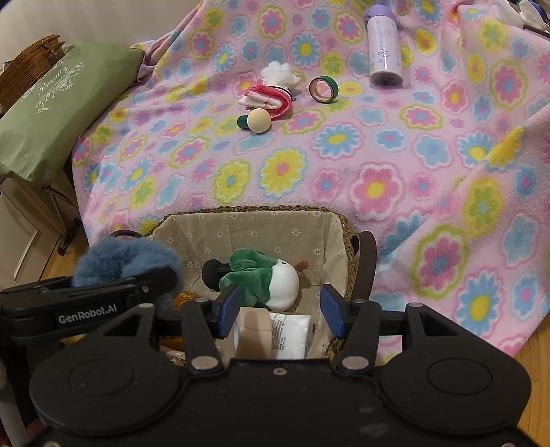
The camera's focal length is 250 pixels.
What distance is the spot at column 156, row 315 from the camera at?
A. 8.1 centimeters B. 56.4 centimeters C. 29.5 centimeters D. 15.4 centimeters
A. 8.1 centimeters
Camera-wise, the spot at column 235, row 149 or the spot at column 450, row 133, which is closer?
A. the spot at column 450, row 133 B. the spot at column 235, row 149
A. the spot at column 450, row 133
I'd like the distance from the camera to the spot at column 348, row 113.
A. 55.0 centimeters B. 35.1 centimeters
B. 35.1 centimeters
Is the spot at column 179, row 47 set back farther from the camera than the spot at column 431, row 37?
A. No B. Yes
B. Yes
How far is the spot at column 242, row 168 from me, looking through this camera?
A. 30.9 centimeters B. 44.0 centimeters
A. 30.9 centimeters
